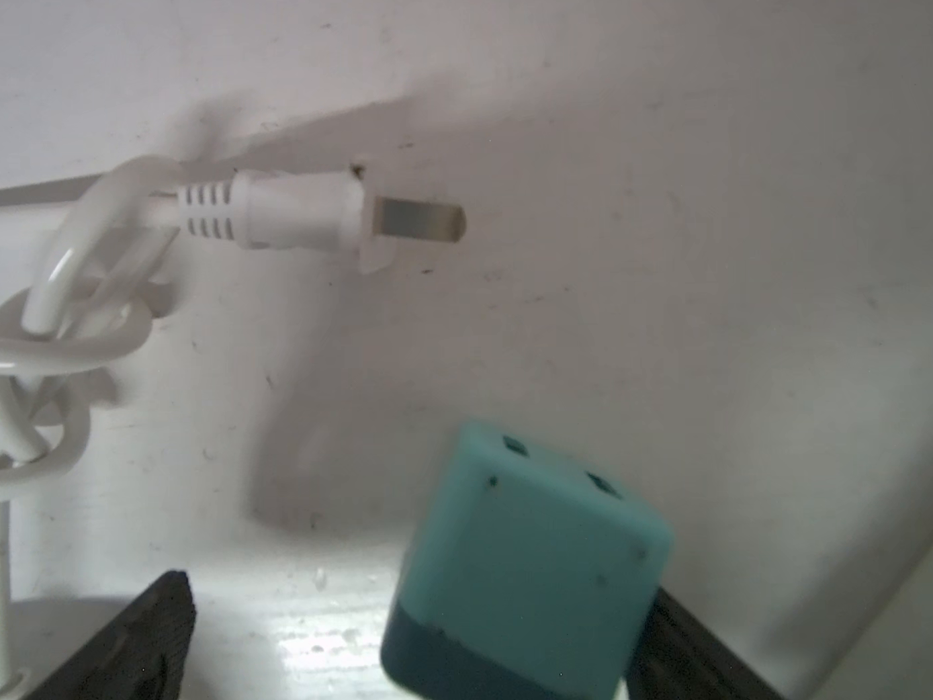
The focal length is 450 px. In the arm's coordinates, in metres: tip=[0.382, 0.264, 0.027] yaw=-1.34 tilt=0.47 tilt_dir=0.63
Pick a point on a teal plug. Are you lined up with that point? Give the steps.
Teal plug: pixel (537, 561)
Going straight down, the gripper lands at: (399, 592)
Error right in the picture ≈ 0.027 m
Error up in the picture ≈ 0.013 m
Picture right, in the arm's axes = (cos(yaw), sin(yaw)) = (cos(-1.34), sin(-1.34)) = (0.229, -0.973)
Picture up, in the arm's axes = (-sin(yaw), cos(yaw)) = (0.973, 0.229)
Move = error right · picture right + error up · picture up = 0.027 · (0.229, -0.973) + 0.013 · (0.973, 0.229) = (0.019, -0.023) m
Target = tip + move = (0.382, 0.264) + (0.019, -0.023) = (0.401, 0.241) m
Length of the move = √(0.019² + (-0.023)²) = 0.030 m
Lined up (within 0.02 m)? 0.030 ≥ 0.02, so no
